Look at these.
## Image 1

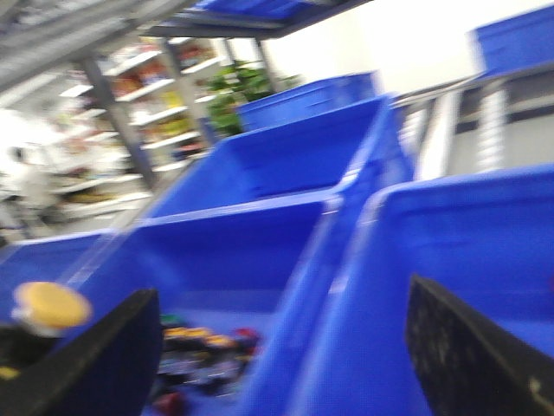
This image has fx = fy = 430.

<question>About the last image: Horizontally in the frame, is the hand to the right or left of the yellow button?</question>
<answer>right</answer>
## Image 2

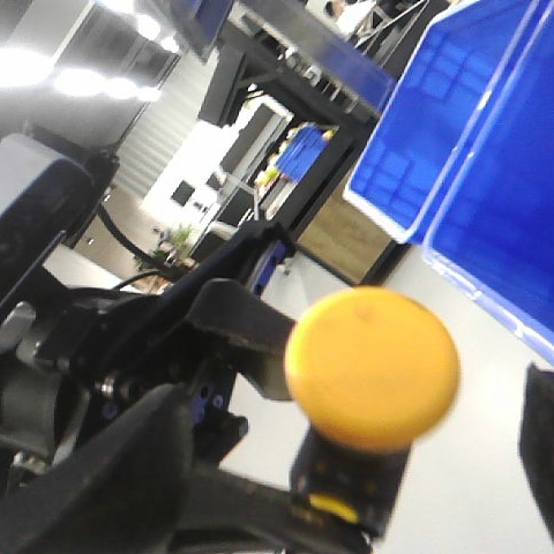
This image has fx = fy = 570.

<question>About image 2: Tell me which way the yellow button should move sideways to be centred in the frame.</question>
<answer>left</answer>
